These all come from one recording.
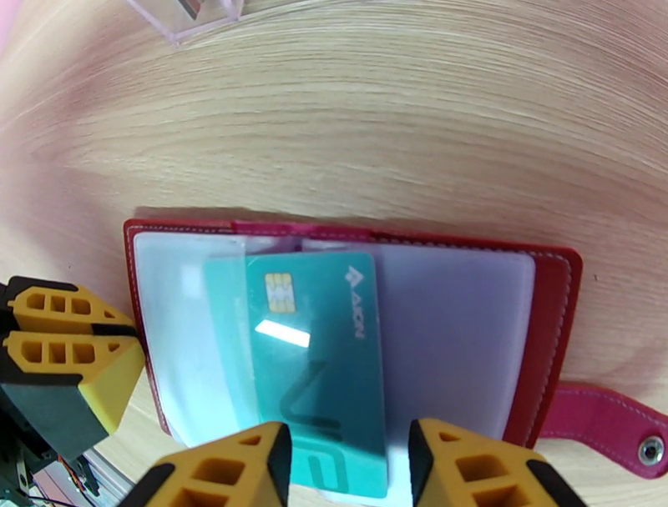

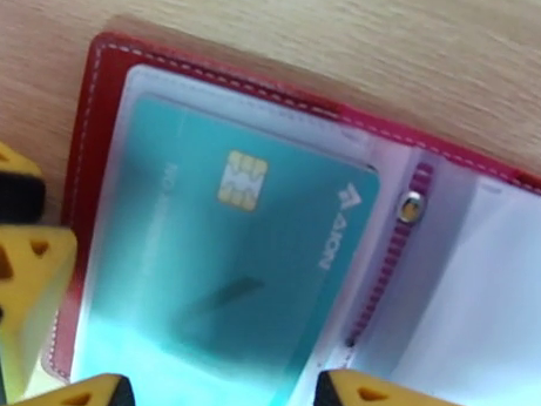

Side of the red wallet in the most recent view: left.
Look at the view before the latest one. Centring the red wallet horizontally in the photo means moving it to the left.
